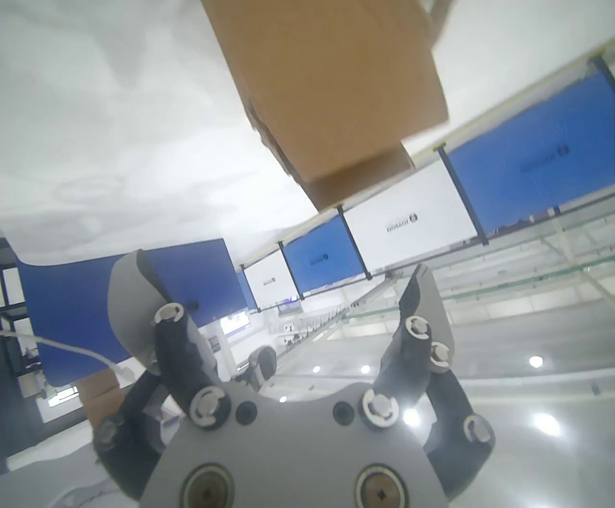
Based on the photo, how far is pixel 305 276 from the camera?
13.568ft

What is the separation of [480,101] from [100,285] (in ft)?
2.326

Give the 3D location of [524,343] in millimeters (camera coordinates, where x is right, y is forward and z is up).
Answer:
(4104, 3898, -1628)

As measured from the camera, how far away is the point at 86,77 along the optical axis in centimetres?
12.0

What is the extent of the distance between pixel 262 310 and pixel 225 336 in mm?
2239

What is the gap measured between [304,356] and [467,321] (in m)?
4.466

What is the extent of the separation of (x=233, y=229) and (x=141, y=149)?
0.334m

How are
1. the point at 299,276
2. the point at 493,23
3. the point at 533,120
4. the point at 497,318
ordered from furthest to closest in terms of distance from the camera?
the point at 497,318 > the point at 299,276 > the point at 533,120 > the point at 493,23

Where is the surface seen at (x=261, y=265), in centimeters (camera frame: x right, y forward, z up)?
(-78.7, 489.0, -24.6)

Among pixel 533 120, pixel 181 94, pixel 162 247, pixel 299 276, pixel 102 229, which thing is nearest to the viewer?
pixel 181 94

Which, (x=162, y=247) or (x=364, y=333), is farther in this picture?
(x=364, y=333)

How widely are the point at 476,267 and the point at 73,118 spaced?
6646mm

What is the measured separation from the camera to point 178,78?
146 mm

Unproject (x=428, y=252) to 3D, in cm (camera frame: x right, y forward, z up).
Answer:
(160.3, 280.9, 1.0)

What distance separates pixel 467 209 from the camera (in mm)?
2469

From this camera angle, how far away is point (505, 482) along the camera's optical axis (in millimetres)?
2471

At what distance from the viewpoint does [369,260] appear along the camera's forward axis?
3284 mm

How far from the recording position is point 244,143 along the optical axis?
24.0 cm

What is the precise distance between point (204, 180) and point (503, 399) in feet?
16.967

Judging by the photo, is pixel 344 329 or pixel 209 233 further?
pixel 344 329

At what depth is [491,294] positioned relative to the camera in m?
4.943

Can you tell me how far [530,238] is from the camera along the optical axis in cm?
424.5

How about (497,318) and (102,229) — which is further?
(497,318)
